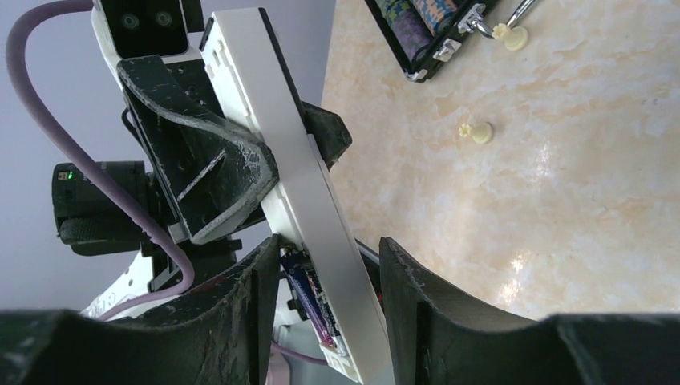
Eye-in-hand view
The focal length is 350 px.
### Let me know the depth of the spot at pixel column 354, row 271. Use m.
0.139

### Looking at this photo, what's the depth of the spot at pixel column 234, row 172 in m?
0.139

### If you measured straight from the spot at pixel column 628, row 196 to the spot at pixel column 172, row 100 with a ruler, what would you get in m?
0.348

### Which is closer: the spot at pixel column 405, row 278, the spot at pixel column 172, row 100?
spot at pixel column 405, row 278

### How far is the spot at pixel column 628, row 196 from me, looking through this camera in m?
0.288

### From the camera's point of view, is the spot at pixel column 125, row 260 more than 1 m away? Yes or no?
No

